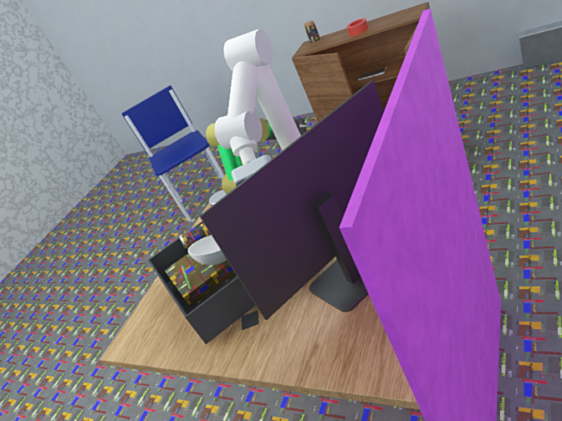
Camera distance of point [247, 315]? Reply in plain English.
Approximately 1.36 m.
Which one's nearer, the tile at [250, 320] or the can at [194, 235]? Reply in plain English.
The tile, it seems.
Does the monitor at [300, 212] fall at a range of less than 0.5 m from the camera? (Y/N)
N
